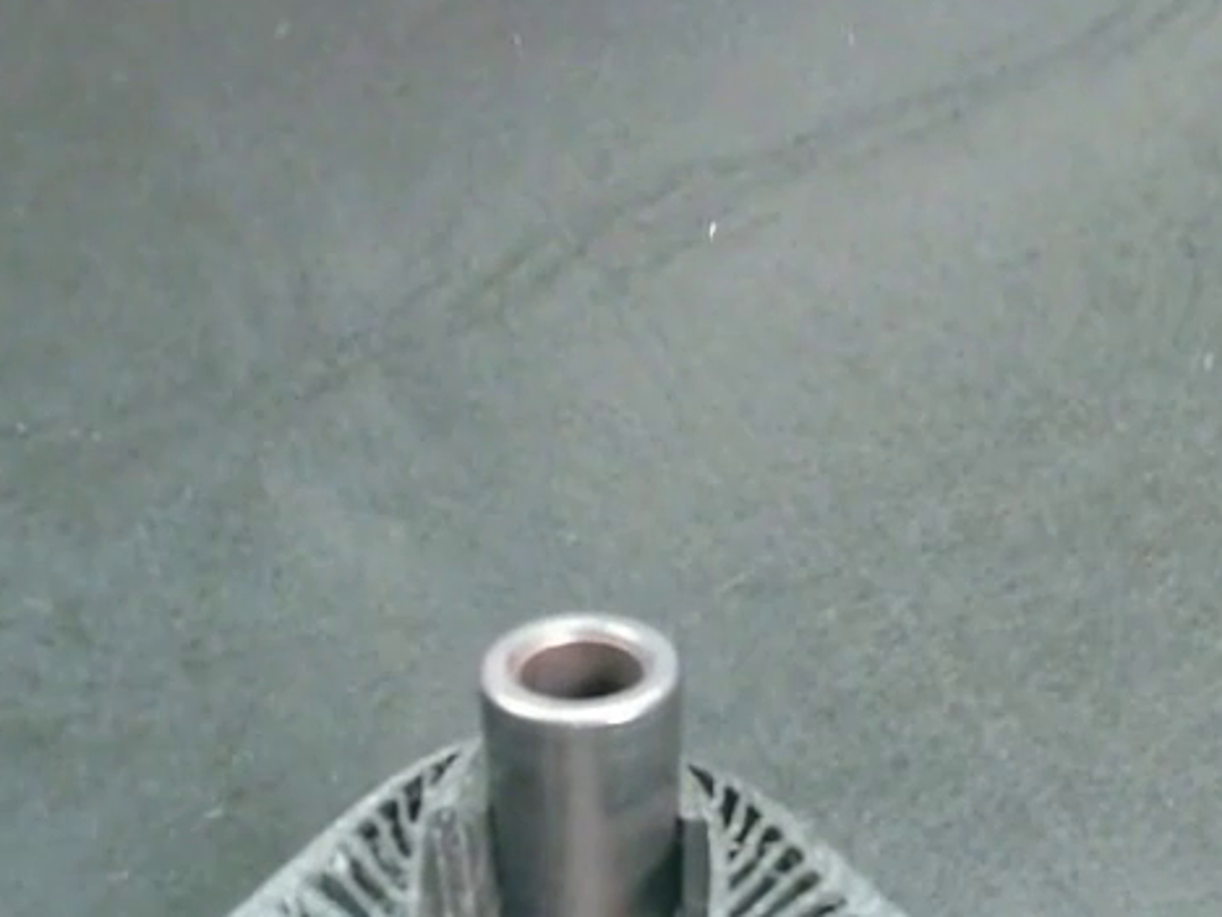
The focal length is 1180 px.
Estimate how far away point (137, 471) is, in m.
0.209
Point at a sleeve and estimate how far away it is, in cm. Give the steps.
Location: (580, 819)
Endpoints: (489, 821), (679, 797)
Size in the image = √((679 − 489)² + (821 − 797)²) = 192 px
Actual size ≈ 1.9 cm
Distance from the camera = focal length × actual size ÷ size in the image = 1180 × 1.9 ÷ 192 = 11.7 cm
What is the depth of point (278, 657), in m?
0.193
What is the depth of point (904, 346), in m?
0.226
